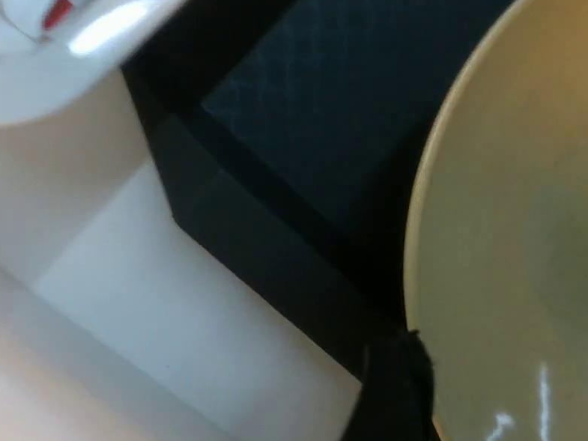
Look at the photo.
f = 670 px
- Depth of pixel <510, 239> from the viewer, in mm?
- ~255 millimeters
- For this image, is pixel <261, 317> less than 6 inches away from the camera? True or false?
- false
